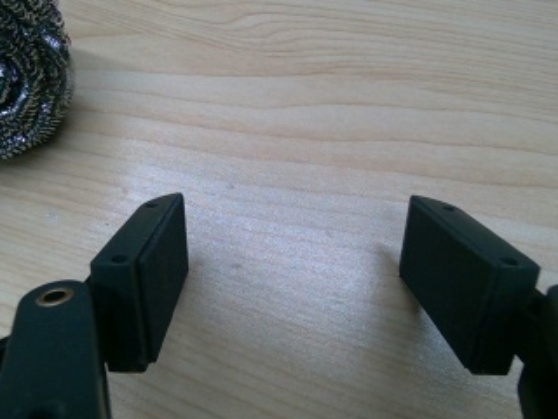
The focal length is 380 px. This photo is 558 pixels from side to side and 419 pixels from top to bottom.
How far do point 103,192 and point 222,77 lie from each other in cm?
6.1

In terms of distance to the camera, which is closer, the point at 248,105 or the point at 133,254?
the point at 133,254

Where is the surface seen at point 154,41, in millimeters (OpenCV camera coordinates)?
(-50, -68, 150)

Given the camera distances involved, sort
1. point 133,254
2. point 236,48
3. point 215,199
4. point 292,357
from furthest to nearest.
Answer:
point 236,48
point 215,199
point 292,357
point 133,254

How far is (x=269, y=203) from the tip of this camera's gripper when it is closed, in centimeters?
1.2

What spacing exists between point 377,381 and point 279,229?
0.05 metres

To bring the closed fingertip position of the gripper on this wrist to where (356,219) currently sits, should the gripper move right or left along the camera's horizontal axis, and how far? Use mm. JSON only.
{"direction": "right", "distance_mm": 19}

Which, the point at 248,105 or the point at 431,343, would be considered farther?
the point at 248,105

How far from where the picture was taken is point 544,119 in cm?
13.8

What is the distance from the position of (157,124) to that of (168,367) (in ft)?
0.26

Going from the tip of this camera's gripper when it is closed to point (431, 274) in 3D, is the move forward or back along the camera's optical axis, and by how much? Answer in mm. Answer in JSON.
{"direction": "back", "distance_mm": 31}

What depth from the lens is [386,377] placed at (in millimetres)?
95

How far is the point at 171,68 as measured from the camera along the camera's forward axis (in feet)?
0.47

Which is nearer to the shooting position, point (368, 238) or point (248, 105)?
point (368, 238)

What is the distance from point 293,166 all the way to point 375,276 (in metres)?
0.04

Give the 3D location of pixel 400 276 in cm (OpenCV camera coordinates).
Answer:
(3.4, 1.9, 10.7)

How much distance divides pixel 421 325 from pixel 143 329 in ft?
0.23

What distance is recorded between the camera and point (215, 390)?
0.09 meters

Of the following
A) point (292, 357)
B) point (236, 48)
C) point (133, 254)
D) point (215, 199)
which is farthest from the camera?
point (236, 48)

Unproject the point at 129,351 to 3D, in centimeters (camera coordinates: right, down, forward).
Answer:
(-2.6, 2.5, 6.6)

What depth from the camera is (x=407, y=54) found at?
15.2cm

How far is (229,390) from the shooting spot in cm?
9.1

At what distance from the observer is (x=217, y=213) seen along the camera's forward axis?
11.4 cm

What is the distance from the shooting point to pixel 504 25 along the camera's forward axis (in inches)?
6.41

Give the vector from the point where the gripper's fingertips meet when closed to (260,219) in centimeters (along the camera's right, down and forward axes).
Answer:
(-1.0, -0.4, 0.1)

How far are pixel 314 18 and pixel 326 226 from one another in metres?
0.10

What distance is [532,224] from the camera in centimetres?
11.7
